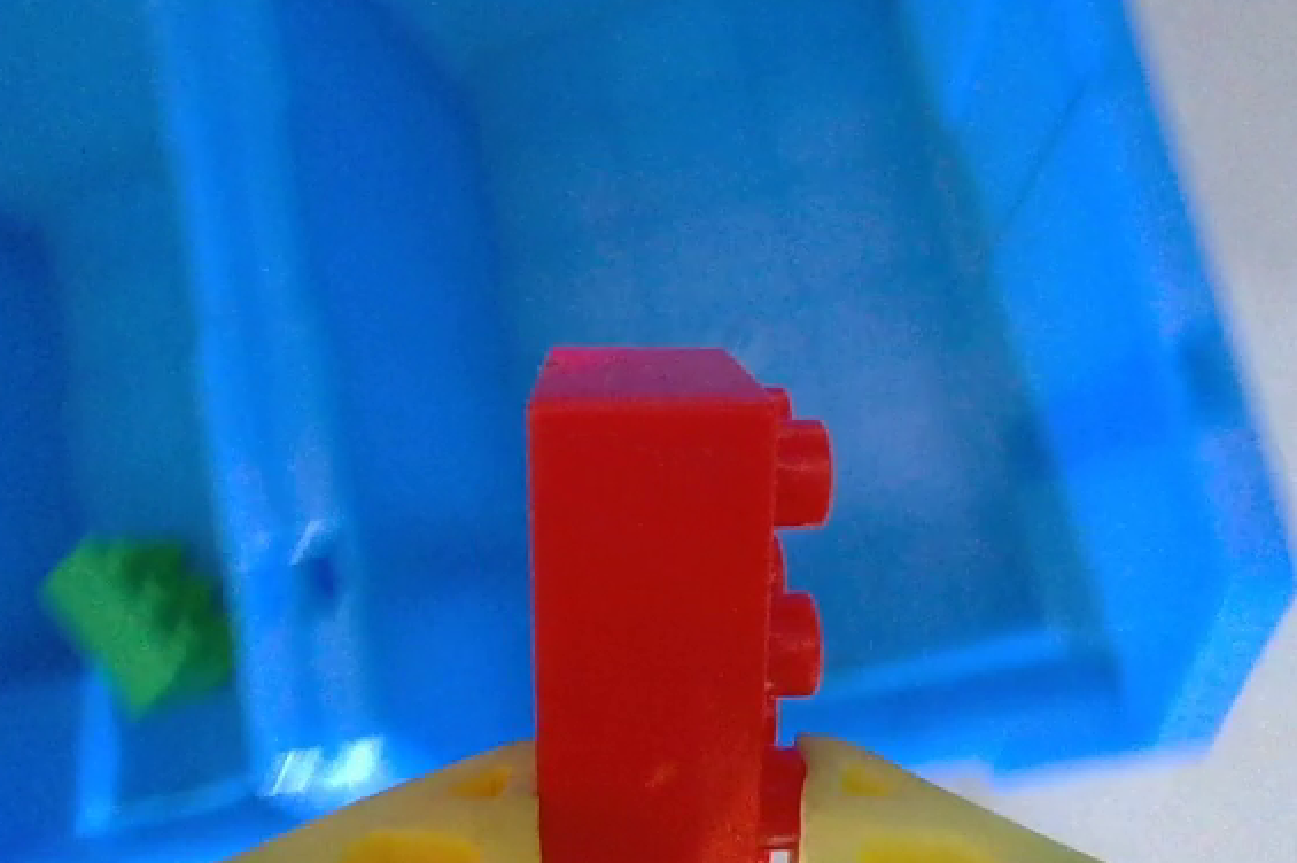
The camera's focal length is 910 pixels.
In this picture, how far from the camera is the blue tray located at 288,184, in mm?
160

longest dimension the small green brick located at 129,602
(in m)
0.053

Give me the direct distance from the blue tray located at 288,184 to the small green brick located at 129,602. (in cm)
14.4

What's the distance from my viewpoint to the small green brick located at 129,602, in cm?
24.4

